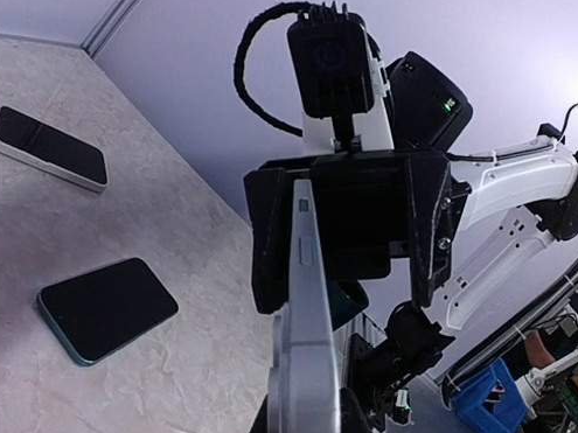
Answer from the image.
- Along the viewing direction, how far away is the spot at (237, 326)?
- 46.5 centimetres or so.
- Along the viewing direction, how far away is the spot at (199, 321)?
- 42.0 centimetres or so.
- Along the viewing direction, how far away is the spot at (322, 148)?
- 22.6 centimetres or so.
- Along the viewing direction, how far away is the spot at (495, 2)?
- 60.1 centimetres or so.
